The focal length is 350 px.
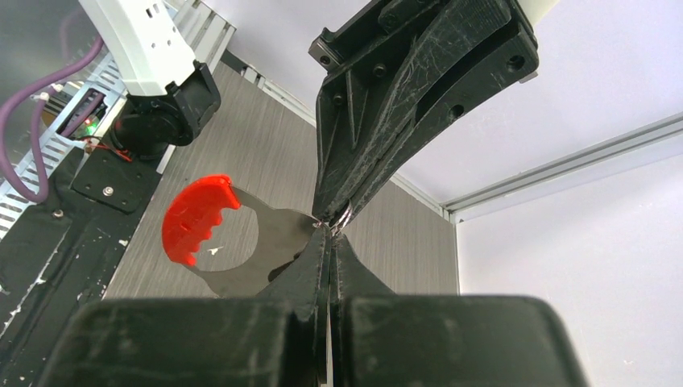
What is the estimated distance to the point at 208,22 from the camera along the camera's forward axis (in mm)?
609

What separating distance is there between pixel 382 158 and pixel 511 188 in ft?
2.759

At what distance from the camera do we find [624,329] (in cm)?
60.9

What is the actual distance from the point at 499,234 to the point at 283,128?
602 mm

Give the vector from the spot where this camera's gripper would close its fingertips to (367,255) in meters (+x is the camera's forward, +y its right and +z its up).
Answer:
(0.531, 0.062, -0.094)

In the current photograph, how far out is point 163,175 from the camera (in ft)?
1.522

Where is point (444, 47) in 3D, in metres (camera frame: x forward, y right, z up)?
(0.149, 0.046, 0.065)

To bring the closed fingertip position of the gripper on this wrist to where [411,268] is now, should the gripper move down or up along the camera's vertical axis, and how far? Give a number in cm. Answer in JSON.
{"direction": "down", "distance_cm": 13.5}

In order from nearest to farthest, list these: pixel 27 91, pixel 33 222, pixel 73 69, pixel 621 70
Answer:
pixel 27 91
pixel 73 69
pixel 33 222
pixel 621 70

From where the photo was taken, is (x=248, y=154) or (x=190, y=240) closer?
(x=190, y=240)

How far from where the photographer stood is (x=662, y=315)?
0.581 meters

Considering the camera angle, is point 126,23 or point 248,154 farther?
point 248,154

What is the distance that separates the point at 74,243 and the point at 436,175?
78.2cm

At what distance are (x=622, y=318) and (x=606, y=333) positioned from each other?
0.039 metres

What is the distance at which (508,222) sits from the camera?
87.2 centimetres

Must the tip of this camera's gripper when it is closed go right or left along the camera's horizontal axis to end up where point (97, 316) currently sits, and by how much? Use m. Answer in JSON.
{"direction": "left", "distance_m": 0.020}

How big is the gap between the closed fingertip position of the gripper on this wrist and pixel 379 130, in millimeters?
54

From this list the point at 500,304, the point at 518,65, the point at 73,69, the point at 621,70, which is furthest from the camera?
the point at 621,70

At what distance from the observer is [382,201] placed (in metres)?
0.771

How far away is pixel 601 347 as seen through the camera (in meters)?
0.621

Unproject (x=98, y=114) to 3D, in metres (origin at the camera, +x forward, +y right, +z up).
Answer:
(0.433, -0.299, 0.105)

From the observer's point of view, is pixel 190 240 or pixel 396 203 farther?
pixel 396 203

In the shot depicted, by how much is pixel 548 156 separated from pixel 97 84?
0.883 m

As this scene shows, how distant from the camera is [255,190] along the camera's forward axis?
1.825 ft

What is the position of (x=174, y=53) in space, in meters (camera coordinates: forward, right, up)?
(0.344, -0.162, 0.143)

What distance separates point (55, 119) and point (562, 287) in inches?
35.26

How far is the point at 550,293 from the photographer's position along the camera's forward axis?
0.724 metres
